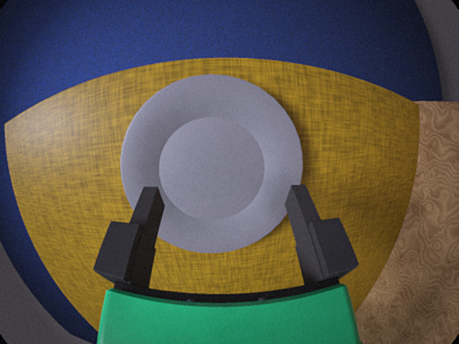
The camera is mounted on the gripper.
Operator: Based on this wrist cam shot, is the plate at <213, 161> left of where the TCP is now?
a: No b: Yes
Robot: b: Yes
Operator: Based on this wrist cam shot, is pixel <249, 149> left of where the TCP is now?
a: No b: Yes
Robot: a: No
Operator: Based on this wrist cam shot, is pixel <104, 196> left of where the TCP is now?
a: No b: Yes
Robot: b: Yes
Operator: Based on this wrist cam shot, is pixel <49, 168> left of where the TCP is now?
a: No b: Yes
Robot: b: Yes
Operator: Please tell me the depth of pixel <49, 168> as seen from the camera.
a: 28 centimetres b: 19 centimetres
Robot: b: 19 centimetres
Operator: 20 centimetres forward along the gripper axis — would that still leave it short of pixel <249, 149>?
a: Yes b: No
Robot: b: No
